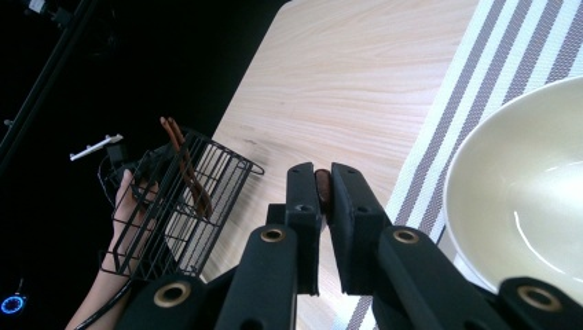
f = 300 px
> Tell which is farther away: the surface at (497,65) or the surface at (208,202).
surface at (208,202)
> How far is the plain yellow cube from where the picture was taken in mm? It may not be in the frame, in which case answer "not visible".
not visible
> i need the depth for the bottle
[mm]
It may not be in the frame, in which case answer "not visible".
not visible
